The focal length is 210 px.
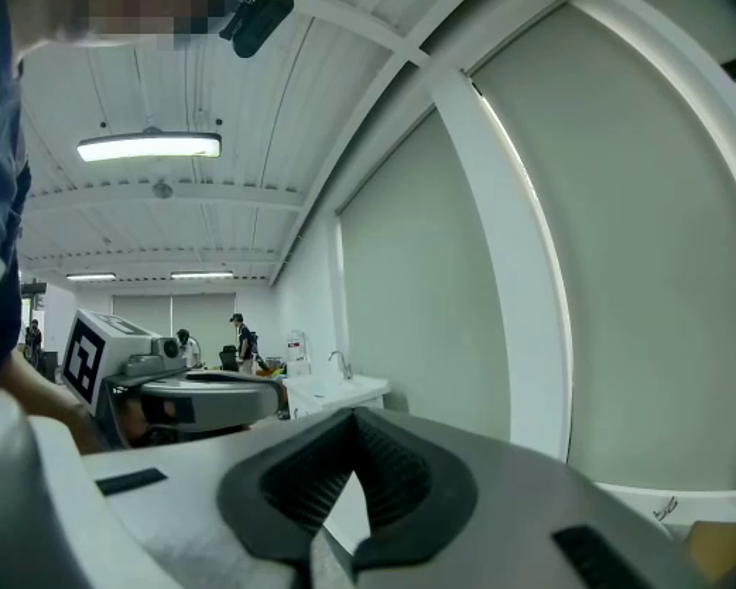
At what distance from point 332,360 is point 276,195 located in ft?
6.355

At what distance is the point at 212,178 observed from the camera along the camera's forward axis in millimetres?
1785

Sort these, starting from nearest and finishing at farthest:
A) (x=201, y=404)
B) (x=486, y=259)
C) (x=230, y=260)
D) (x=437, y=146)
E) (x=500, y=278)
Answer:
1. (x=201, y=404)
2. (x=500, y=278)
3. (x=486, y=259)
4. (x=437, y=146)
5. (x=230, y=260)

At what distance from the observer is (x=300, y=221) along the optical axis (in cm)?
265.4

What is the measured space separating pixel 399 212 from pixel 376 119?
78.7cm

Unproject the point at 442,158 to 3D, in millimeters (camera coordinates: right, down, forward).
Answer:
(464, -828, 1151)

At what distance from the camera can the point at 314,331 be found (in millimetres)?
2563

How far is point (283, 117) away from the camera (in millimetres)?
1386

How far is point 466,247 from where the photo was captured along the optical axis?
105.2cm

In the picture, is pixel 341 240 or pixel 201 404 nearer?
pixel 201 404

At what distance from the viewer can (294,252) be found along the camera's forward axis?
11.078 feet

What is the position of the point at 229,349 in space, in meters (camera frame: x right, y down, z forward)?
(-3.083, 1.232, 4.148)

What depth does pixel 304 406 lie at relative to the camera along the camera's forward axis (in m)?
1.349

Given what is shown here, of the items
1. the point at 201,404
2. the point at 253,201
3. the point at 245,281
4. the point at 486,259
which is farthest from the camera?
the point at 245,281

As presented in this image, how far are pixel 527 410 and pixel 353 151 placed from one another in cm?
213.0

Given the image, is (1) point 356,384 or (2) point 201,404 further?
(1) point 356,384

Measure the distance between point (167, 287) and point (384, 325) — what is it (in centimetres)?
492.1

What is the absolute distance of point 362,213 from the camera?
192.3 centimetres

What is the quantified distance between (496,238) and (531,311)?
1.055 feet

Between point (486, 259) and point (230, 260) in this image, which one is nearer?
point (486, 259)

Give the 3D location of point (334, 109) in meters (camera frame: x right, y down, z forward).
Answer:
(-0.259, -1.516, 1.415)

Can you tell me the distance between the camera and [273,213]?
2694 mm

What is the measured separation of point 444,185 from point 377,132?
2.388 ft
